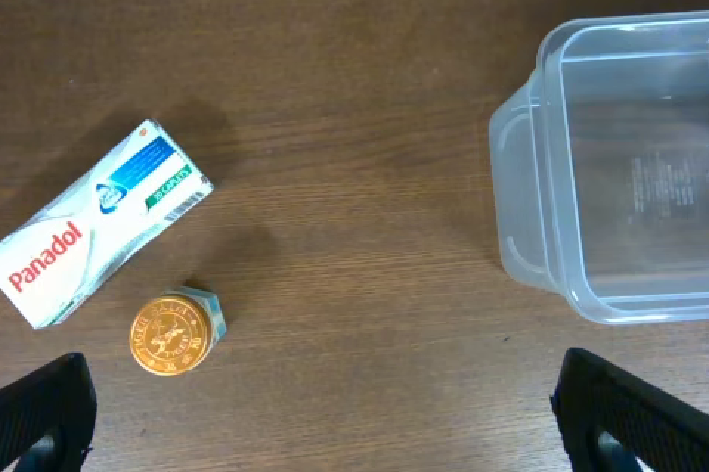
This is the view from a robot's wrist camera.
> Which object is more distant from the gripper's fingertips, the container at 647,199 or the white Panadol box at 53,260?
The container
> What displacement of the container at 647,199, in camera-frame left/right, up/down and forward/back, would make it coincide with the small gold-lidded jar at 177,329?
0.278 m to the left / 0.065 m down / 0.070 m back
